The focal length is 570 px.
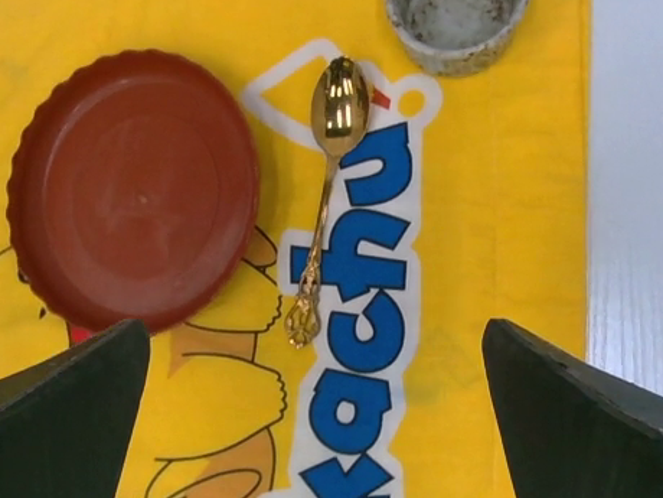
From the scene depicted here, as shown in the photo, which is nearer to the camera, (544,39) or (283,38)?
(544,39)

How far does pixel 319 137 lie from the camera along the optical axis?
0.325 m

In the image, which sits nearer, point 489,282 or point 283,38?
point 489,282

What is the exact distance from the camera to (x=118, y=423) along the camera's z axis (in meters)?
0.128

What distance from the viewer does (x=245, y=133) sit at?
0.329 metres

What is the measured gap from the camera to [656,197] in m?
0.290

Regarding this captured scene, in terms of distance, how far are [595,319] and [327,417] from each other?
153 mm

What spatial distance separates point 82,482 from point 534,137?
273 millimetres

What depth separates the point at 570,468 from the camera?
0.326 feet

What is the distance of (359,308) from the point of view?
0.319 metres

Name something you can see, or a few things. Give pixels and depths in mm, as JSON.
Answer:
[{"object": "gold spoon", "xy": [326, 192], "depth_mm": 326}]

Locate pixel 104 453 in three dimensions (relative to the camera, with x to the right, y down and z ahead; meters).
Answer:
(-0.049, 0.044, 0.119)

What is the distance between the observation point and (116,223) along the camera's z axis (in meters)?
0.358

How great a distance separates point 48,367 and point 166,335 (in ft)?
0.796

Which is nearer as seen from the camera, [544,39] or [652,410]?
[652,410]

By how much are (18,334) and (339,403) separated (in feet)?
0.720

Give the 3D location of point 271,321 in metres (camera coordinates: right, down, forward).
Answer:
(-0.035, 0.042, 0.330)

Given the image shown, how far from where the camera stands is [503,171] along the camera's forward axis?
1.007ft
